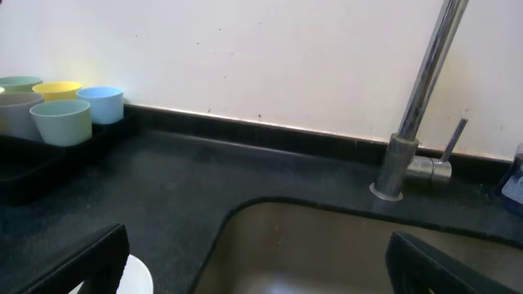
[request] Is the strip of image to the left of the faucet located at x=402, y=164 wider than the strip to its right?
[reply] yes
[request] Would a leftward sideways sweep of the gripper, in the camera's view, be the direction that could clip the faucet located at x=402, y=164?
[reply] no
